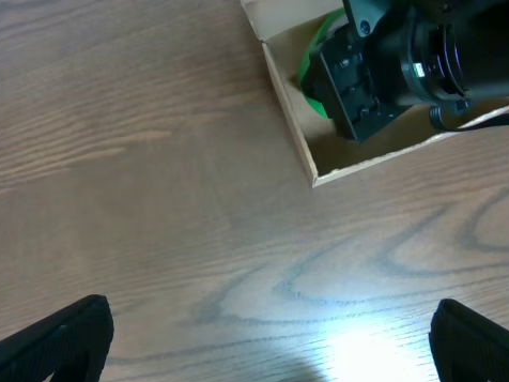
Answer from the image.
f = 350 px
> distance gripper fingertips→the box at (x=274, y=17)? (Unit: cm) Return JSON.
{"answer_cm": 31.0}
